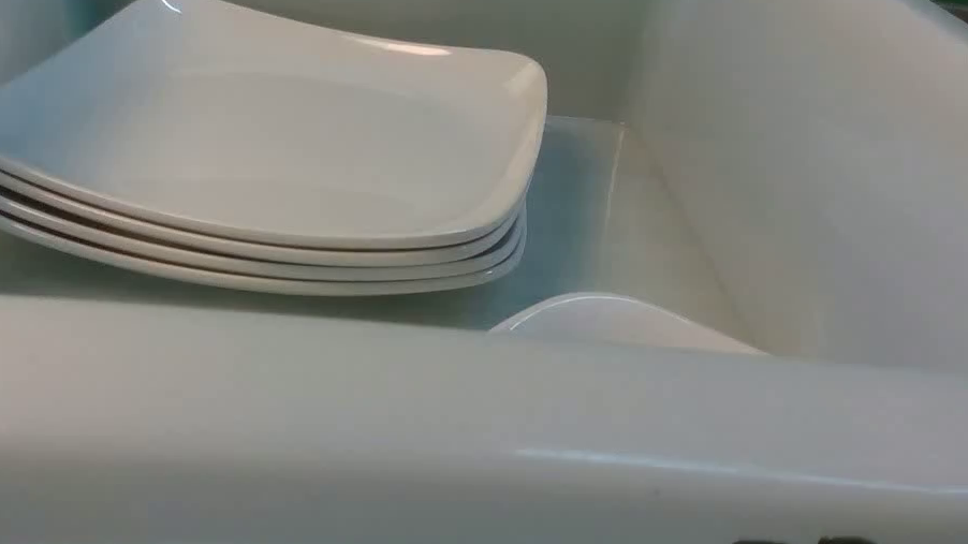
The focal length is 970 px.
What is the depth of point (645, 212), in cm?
51.2
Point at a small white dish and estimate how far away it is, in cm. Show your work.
Position in the image: (234, 122)
Edge pixels: (15, 80), (530, 175)
Size in the image = √((530 − 15)² + (175 − 80)²) = 524 px
Actual size ≈ 23.2 cm
Distance from the camera = focal length × actual size / size in the image = 970 × 23.2 / 524 = 42.9 cm
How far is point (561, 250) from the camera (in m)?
0.469
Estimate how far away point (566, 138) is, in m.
0.582
